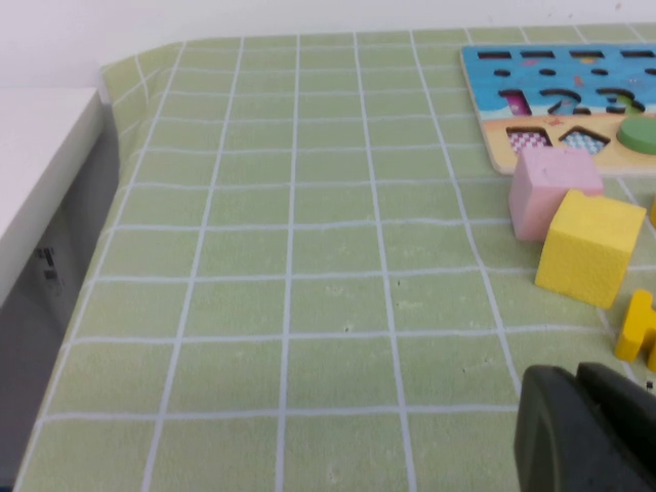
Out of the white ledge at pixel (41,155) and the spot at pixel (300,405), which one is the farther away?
The white ledge at pixel (41,155).

